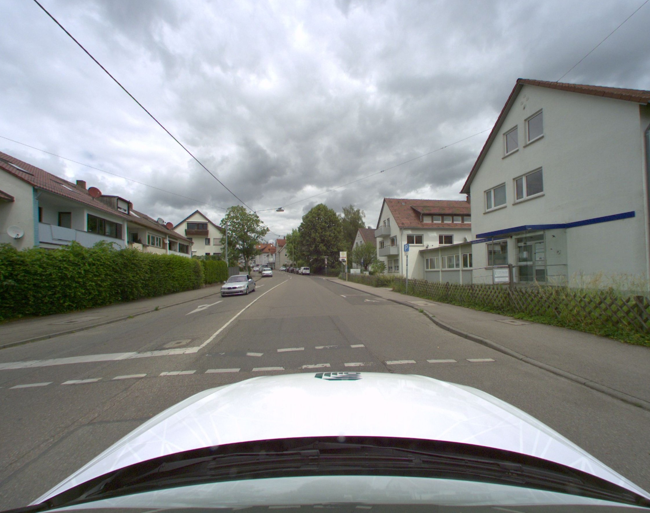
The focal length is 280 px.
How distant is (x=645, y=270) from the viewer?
9.13 m

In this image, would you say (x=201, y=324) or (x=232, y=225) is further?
(x=232, y=225)

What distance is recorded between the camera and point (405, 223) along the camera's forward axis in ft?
110

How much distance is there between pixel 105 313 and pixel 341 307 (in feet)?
32.5

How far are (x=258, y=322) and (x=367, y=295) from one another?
29.7 ft

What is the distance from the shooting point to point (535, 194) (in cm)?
1358

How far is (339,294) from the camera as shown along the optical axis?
55.2 ft

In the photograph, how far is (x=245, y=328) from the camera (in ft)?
24.5

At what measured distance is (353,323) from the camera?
769 centimetres

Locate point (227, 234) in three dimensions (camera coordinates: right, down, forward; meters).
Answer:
(-16.53, -3.59, 48.38)

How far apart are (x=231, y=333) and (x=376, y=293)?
11.3m

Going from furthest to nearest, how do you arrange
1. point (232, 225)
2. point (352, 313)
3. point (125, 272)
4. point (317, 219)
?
1. point (317, 219)
2. point (232, 225)
3. point (125, 272)
4. point (352, 313)

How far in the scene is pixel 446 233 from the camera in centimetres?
3393

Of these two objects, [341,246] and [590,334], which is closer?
[590,334]

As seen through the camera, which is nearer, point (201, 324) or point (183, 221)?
point (201, 324)

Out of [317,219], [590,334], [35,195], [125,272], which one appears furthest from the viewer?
[317,219]

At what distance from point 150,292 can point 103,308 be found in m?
4.02

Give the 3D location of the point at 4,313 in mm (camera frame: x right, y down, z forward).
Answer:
(-11168, 1980, 10093)

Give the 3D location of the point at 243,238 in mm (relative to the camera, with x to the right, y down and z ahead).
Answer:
(-14196, -3046, 49449)

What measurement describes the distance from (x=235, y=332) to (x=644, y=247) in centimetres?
1345

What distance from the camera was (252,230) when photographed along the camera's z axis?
1988 inches

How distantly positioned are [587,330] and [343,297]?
1024 centimetres

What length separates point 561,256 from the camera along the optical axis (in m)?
12.1
